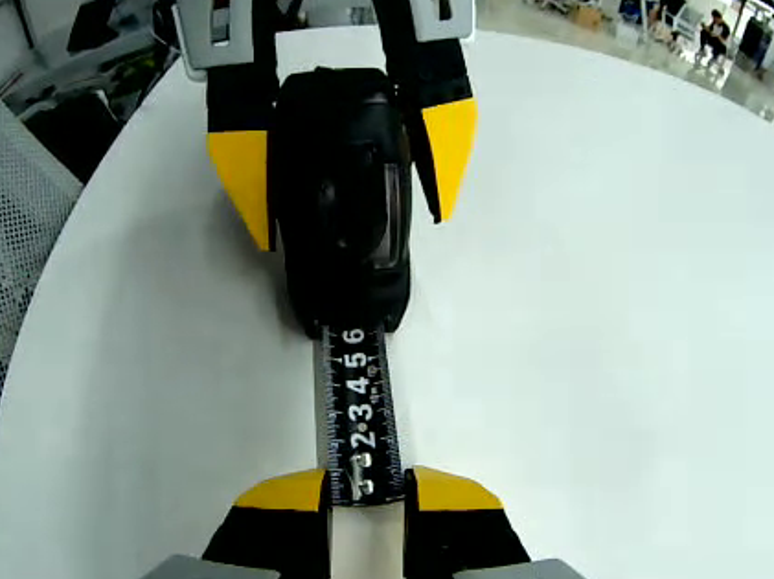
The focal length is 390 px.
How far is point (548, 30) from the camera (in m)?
2.609
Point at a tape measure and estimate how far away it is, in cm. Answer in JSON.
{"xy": [366, 471], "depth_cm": 11.5}
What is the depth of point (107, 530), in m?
0.106
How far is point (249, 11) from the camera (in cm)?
9.7
